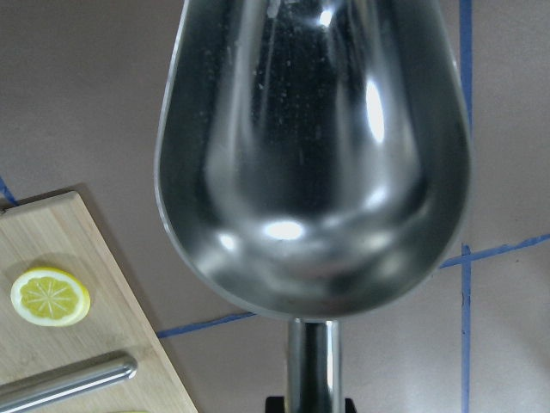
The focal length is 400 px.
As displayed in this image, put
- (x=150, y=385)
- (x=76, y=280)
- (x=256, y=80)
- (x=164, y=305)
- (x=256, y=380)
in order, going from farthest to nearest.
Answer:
(x=256, y=380)
(x=150, y=385)
(x=164, y=305)
(x=76, y=280)
(x=256, y=80)

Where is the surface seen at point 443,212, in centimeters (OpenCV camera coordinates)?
(7.4, 0.3, 17.4)

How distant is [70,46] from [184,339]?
0.981ft

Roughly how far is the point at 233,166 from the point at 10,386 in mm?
399

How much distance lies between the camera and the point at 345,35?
174 mm

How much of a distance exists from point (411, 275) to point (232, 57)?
0.123m

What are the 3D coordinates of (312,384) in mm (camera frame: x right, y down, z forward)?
(12, 60, 134)

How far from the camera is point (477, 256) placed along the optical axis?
0.419m

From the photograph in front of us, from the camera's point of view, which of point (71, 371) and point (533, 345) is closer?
point (71, 371)

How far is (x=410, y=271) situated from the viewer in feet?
0.543

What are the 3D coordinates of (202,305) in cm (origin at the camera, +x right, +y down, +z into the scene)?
(-7.6, 10.3, 40.9)

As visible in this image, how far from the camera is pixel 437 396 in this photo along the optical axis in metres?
0.525

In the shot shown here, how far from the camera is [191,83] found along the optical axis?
17.9cm

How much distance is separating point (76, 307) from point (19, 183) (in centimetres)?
11.7

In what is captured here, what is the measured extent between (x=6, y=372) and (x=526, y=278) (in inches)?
22.02

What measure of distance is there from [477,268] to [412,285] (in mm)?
310

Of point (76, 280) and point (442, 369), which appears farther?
point (442, 369)

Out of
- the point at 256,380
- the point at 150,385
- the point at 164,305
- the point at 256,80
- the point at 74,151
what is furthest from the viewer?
the point at 256,380

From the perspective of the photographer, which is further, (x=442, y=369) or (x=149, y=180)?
(x=442, y=369)

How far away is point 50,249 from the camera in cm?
34.1

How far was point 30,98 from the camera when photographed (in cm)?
30.0

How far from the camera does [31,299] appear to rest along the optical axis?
343 mm

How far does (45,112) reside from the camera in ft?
1.002
